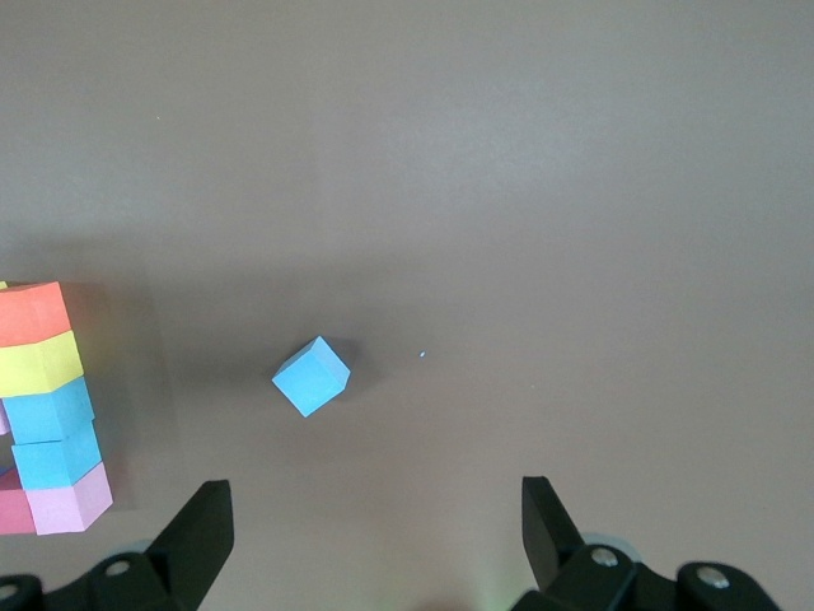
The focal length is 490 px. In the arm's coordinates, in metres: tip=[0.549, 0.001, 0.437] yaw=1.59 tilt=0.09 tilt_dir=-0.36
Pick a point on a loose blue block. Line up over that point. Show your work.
Loose blue block: pixel (312, 374)
Where the gripper would land: (409, 284)
Gap right in the picture ≈ -0.111 m
Gap up in the picture ≈ -0.095 m
Picture right, in the arm's axes = (cos(yaw), sin(yaw)) = (cos(1.59), sin(1.59)) = (-0.019, 1.000)
Picture up, in the arm's axes = (-sin(yaw), cos(yaw)) = (-1.000, -0.019)
Move = gap right · picture right + gap up · picture up = -0.111 · (-0.019, 1.000) + (-0.095) · (-1.000, -0.019) = (0.097, -0.109) m
Goal = tip + move = (0.549, 0.001) + (0.097, -0.109) = (0.646, -0.108) m
Length of the move = √(0.097² + (-0.109)²) = 0.146 m
Lined up before moving (within 0.02 m)? 0.146 ≥ 0.02, so no
